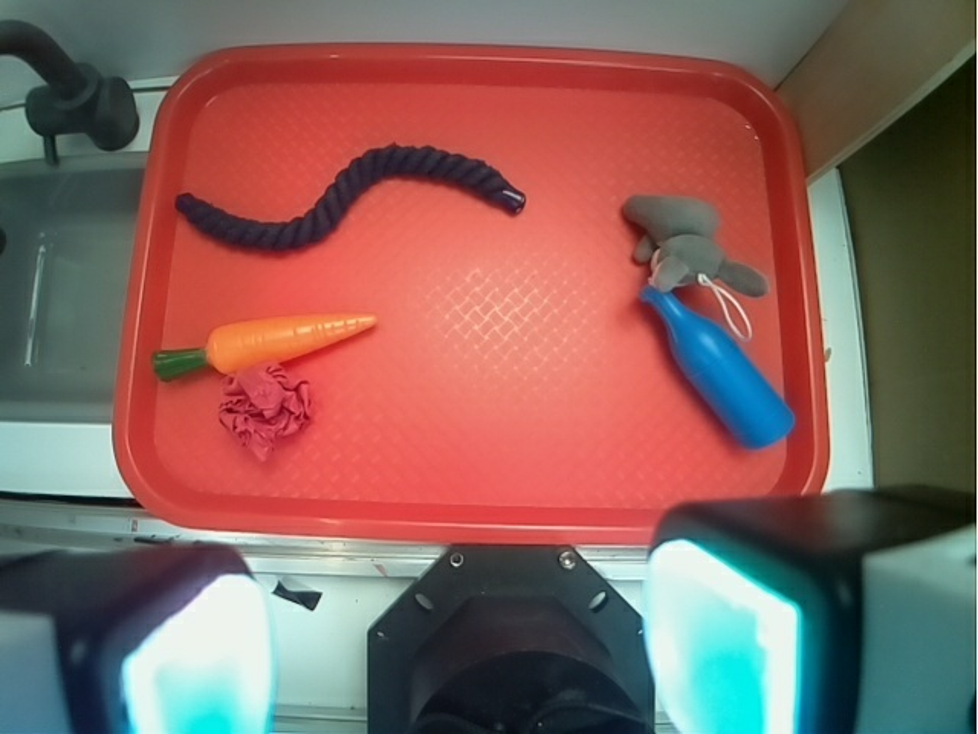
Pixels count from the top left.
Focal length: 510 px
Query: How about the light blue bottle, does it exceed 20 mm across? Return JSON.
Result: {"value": true}
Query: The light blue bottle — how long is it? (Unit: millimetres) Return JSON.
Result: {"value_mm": 113}
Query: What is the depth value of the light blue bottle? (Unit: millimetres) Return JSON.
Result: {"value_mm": 277}
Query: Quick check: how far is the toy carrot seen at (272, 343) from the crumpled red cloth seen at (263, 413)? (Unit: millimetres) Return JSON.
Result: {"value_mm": 39}
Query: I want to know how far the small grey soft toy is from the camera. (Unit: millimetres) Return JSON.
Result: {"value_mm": 279}
